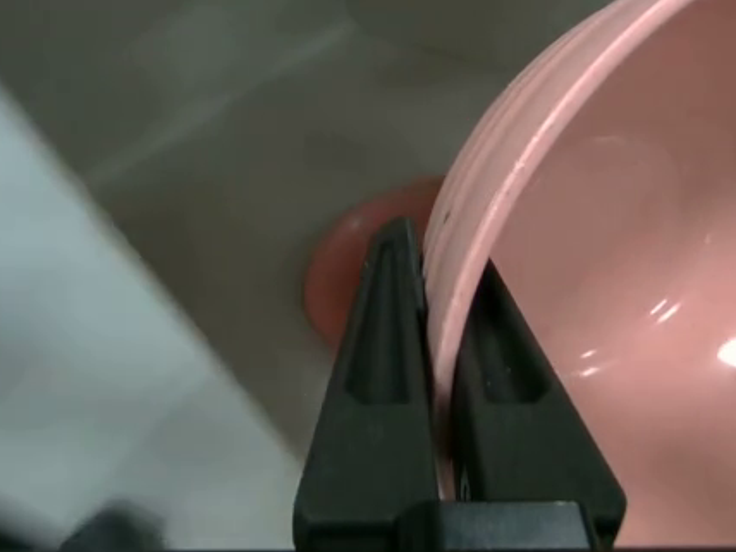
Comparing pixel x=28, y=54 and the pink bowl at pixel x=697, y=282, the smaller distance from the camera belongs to the pink bowl at pixel x=697, y=282.
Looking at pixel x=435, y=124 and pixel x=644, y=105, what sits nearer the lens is pixel x=644, y=105.
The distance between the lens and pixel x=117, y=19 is 0.507 m.
